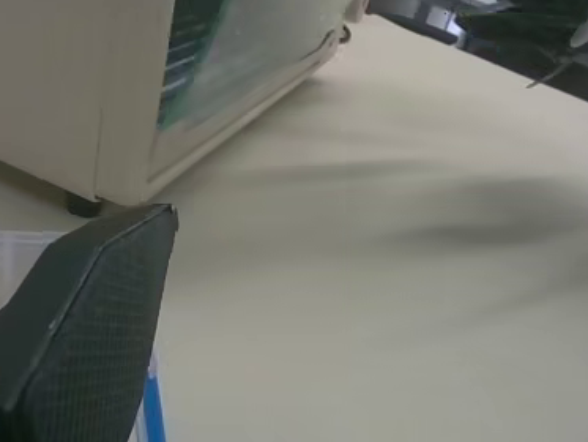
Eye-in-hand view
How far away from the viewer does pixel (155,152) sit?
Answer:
29.3 cm
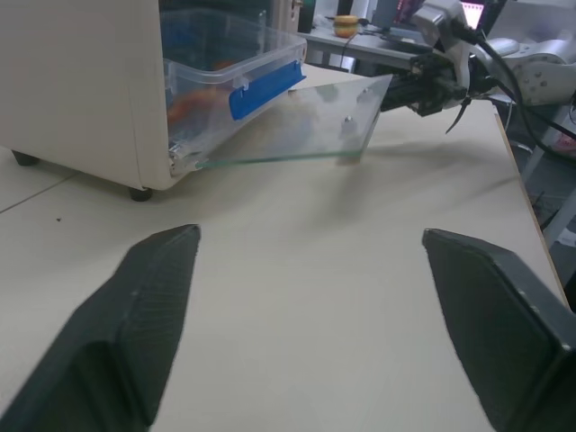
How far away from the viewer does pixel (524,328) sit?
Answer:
6.2 cm
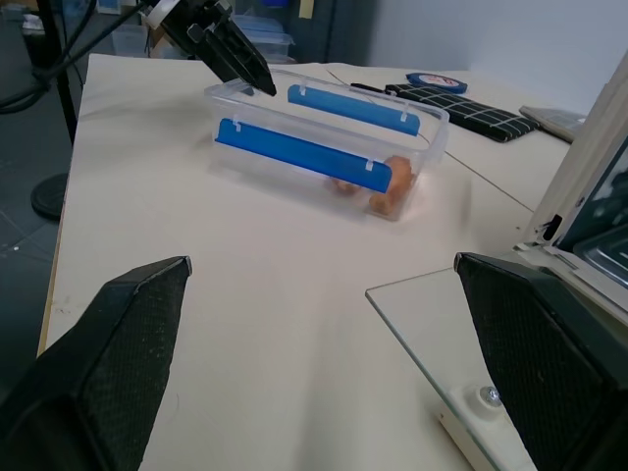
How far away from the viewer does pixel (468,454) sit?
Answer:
16.6 cm
